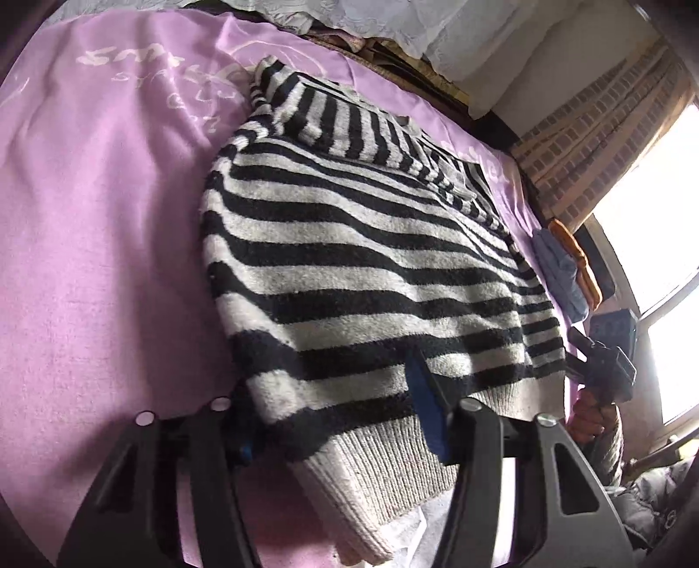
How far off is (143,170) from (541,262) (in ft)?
2.09

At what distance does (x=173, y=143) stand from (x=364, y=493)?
0.679 feet

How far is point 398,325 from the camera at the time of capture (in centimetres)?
13.0

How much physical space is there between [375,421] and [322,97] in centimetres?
29.8

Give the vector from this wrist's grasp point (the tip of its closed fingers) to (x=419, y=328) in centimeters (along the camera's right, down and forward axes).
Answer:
(3.8, -1.2, 0.6)

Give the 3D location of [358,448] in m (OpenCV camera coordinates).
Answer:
(0.004, 0.064, 0.091)

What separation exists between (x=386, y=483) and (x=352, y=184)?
184 mm

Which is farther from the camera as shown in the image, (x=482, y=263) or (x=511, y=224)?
(x=511, y=224)

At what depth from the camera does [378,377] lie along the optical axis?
0.11 m

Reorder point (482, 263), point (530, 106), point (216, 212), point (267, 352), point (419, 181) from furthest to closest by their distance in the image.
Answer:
1. point (530, 106)
2. point (419, 181)
3. point (482, 263)
4. point (216, 212)
5. point (267, 352)

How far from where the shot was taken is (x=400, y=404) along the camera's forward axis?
0.11 metres

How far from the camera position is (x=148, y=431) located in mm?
55

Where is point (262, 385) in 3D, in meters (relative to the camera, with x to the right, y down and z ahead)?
(-0.027, 0.032, 0.080)

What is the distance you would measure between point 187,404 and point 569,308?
24.73 inches

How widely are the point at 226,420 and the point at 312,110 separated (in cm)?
24.8

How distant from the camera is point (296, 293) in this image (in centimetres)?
11.7

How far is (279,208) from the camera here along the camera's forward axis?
0.450 ft

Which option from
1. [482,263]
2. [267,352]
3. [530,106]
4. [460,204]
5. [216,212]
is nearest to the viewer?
[267,352]

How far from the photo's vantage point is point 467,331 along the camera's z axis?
0.522ft

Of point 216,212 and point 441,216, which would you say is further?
point 441,216

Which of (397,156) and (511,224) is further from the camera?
(511,224)

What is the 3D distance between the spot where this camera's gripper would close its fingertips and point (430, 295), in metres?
0.07

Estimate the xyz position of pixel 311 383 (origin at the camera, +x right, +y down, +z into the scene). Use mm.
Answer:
(-14, 39, 100)

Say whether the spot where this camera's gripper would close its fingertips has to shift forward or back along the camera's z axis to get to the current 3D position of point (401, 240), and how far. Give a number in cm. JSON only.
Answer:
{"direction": "forward", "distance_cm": 5.1}

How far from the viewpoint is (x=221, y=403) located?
0.07 meters

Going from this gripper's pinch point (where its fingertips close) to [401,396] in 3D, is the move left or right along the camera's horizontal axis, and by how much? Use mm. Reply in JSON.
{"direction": "right", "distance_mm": 24}

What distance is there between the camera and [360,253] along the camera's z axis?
14.5 centimetres
